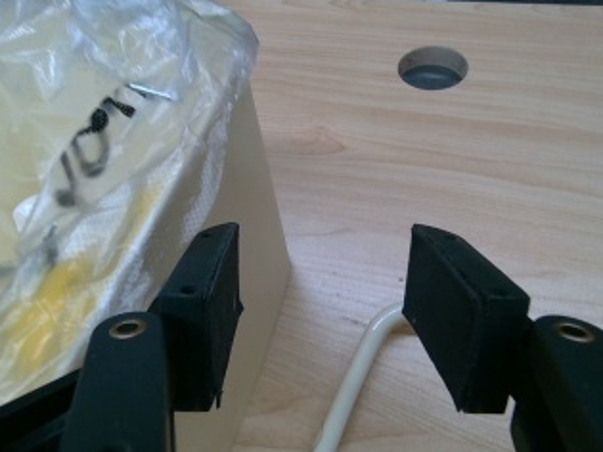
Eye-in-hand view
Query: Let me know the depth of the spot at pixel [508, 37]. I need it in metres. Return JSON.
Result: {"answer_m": 0.318}
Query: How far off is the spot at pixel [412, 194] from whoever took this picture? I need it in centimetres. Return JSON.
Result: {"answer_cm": 25.6}
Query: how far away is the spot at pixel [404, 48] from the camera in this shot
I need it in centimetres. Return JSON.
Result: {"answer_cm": 32.7}
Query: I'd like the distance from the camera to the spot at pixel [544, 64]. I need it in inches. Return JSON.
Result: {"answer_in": 11.8}
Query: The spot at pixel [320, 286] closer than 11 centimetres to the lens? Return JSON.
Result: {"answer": false}
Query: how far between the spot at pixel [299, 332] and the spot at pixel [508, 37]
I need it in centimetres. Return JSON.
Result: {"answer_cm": 27.2}
